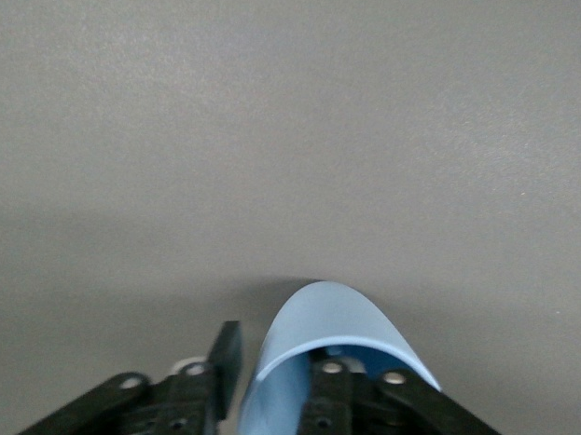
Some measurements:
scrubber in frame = 0
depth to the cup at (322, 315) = 6.0 inches
